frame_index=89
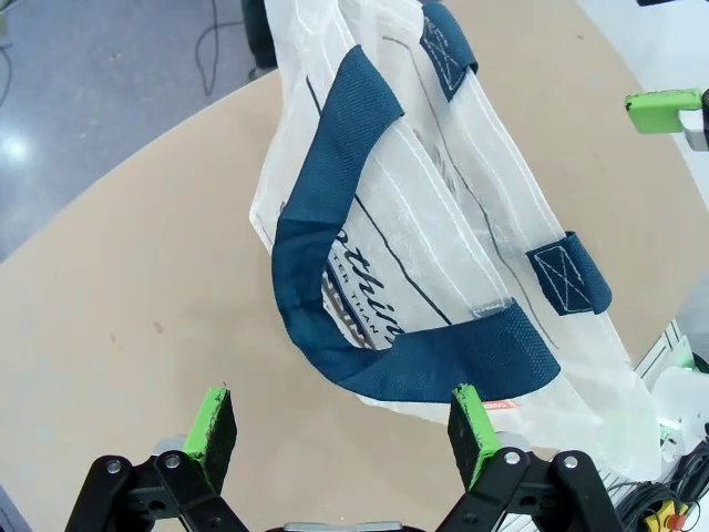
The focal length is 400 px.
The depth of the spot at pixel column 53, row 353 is 0.377 metres.
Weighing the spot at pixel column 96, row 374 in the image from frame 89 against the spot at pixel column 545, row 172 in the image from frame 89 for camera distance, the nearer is the spot at pixel column 96, row 374 in the image from frame 89.
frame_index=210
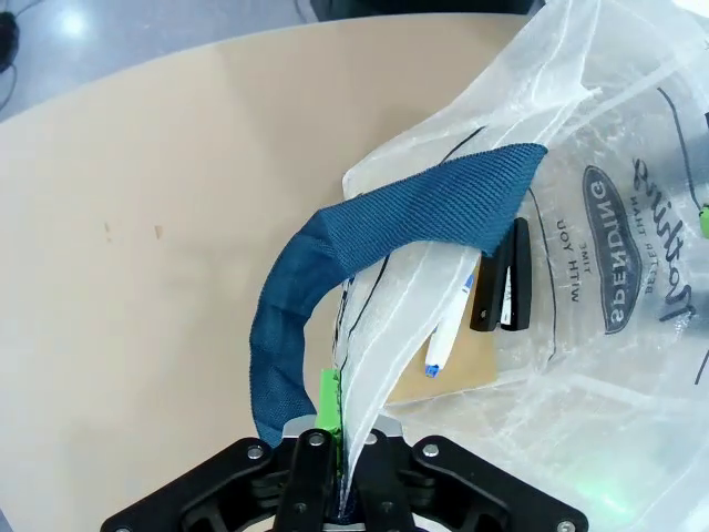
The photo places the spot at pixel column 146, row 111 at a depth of 0.356 metres.
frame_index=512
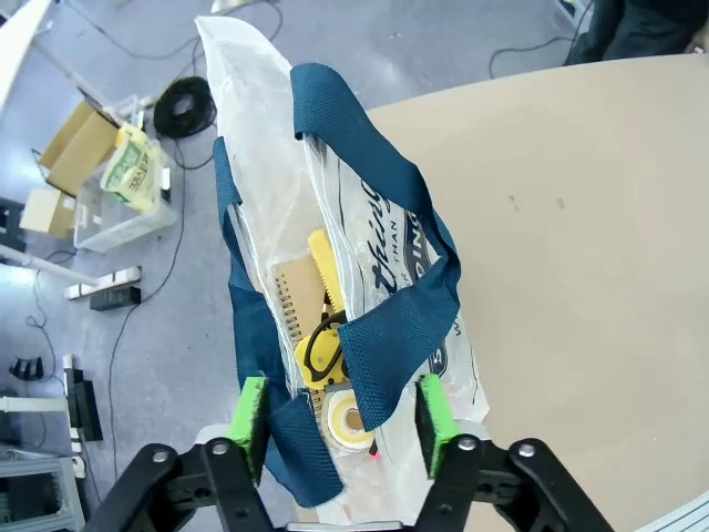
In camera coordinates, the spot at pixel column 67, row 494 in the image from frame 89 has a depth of 0.357 metres.
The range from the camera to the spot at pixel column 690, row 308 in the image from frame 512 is 0.368 metres.
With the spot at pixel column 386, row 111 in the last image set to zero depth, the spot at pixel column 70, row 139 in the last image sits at 1.032 metres.
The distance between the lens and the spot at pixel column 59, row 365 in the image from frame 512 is 1.709 metres.
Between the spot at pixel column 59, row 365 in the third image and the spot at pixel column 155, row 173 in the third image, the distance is 1.203 metres.
